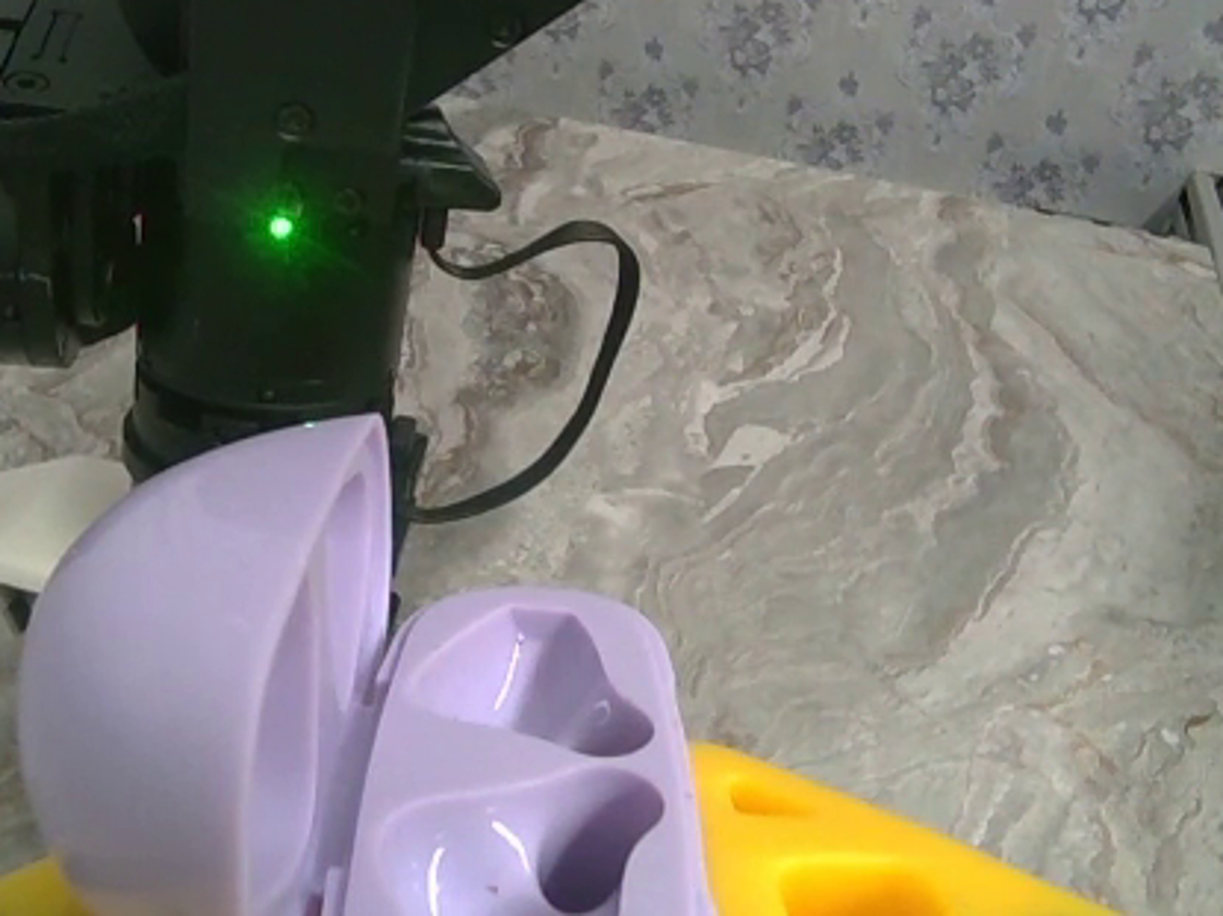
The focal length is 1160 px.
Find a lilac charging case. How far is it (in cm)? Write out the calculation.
Location: (455, 814)
Endpoints: (22, 752), (688, 752)
Apparent span = 688 − 22 = 666 px
Physical span ≈ 3.7 cm
Distance = focal length × physical span ÷ apparent span = 1160 × 3.7 ÷ 666 = 6.4 cm
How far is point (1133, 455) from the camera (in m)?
0.46
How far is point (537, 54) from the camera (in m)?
0.71
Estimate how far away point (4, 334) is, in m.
0.20
